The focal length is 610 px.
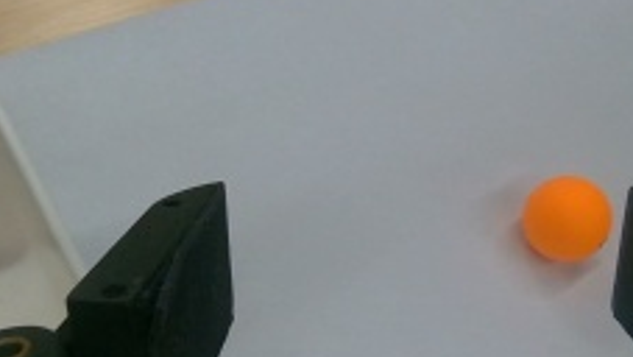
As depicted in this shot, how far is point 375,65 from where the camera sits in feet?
1.140

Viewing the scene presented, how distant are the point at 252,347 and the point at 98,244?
0.080 metres

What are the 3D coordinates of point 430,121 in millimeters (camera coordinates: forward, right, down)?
(329, 63, -31)

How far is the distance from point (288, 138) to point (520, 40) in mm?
173

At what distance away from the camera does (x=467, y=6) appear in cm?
39.2

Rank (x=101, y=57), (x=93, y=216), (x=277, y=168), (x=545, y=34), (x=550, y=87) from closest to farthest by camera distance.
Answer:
(x=93, y=216)
(x=277, y=168)
(x=101, y=57)
(x=550, y=87)
(x=545, y=34)

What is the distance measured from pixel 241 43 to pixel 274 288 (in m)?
0.149

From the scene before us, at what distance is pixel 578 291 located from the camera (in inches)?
10.92

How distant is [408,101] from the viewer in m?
0.335

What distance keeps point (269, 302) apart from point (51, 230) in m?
0.117

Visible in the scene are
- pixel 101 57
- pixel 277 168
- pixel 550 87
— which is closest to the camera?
pixel 277 168

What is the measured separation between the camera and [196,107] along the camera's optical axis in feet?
1.027

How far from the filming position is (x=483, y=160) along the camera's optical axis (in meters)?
0.318

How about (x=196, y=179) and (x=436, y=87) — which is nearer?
(x=196, y=179)

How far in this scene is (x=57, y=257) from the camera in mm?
242

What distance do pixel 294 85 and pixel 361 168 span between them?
62 millimetres

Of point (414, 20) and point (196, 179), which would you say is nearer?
point (196, 179)

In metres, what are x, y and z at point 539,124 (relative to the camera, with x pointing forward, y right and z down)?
(0.339, 0.128, -0.031)

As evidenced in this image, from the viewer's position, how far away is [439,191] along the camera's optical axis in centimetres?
30.1

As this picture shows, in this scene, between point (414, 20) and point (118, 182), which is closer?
point (118, 182)

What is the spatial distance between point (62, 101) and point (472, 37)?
0.773 ft

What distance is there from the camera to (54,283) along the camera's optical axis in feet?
0.795

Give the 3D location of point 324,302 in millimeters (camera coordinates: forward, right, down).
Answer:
(258, 4, 53)
